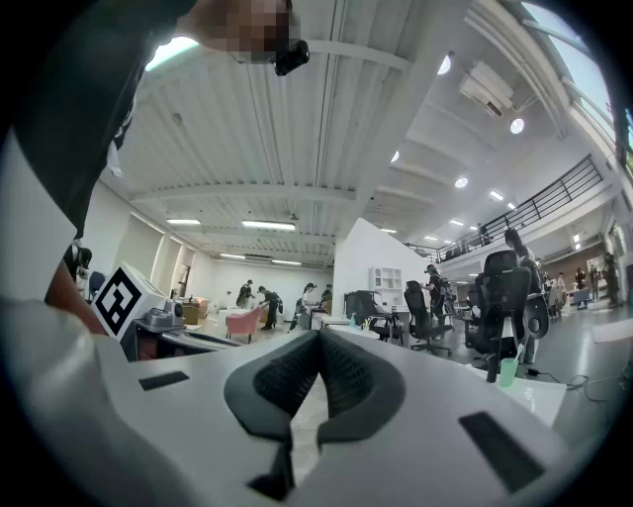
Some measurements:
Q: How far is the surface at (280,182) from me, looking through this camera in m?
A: 2.41
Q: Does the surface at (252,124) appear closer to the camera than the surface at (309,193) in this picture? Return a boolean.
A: true
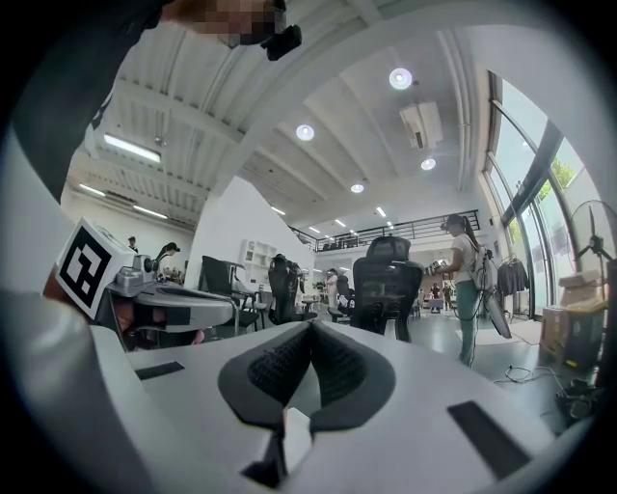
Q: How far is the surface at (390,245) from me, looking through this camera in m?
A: 0.93
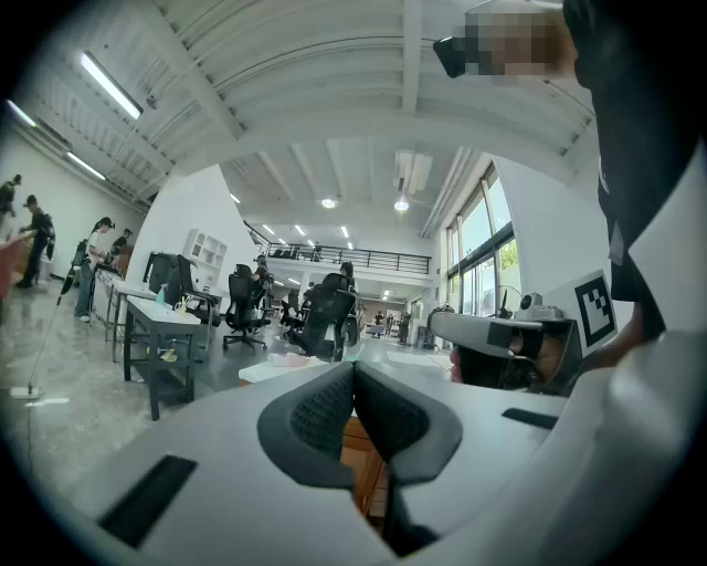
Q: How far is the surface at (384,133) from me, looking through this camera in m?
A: 1.33
